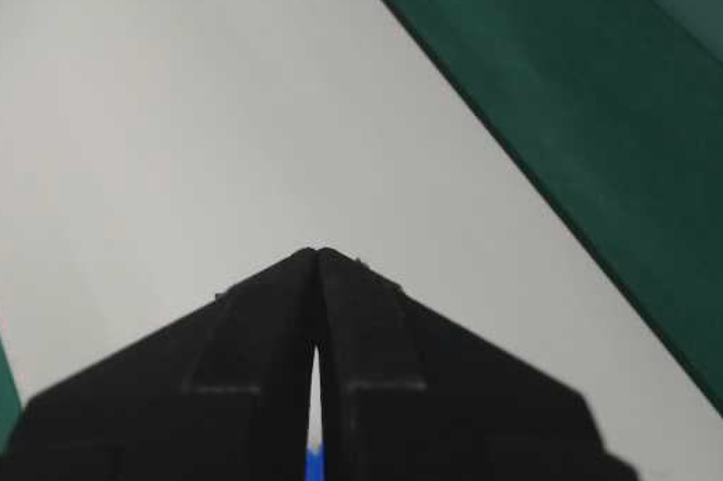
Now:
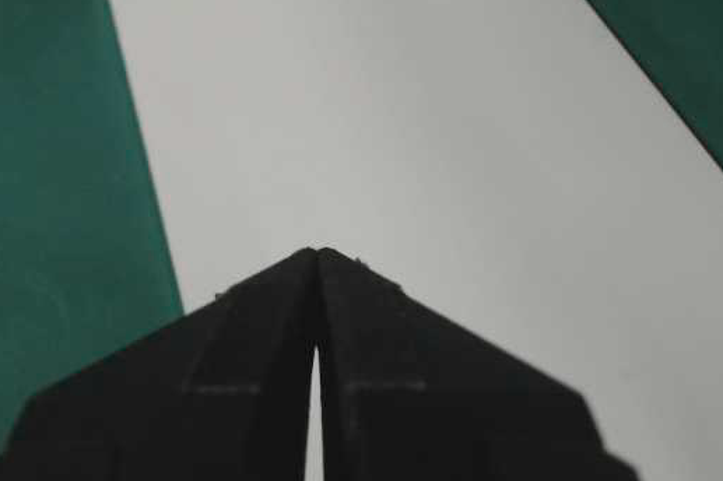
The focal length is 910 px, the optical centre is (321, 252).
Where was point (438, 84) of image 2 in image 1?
[256, 120]
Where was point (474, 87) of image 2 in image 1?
[290, 120]
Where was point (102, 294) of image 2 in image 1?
out of view
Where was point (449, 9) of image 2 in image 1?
[260, 43]
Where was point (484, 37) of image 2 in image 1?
[295, 69]
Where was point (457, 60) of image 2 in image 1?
[272, 95]
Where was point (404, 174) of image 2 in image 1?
[232, 213]
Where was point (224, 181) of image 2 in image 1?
[56, 237]
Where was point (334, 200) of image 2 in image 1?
[167, 247]
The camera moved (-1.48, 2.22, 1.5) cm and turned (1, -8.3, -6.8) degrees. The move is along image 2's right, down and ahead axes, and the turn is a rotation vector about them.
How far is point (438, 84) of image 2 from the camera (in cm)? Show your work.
In image 1: (256, 120)
Lens distortion: small
Corrected for the turn = (256, 120) rotated by (-1, 8.3, 6.8) degrees = (403, 137)
Shift in y = 137 - 84 = 53 px
Pixels from centre = 137 - 252 = -115 px
Depth = (focal length × move down - pixels from centre × move ahead) / shift = (910 × 2.22 - (-115) × 1.5) / 53 = (2020.2 - (-172.5)) / 53 = 2192.7 / 53 = 41.4 cm
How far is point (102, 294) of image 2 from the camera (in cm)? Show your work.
In image 1: out of view, so can't triangulate
Estimated depth ≈ 38.5 cm
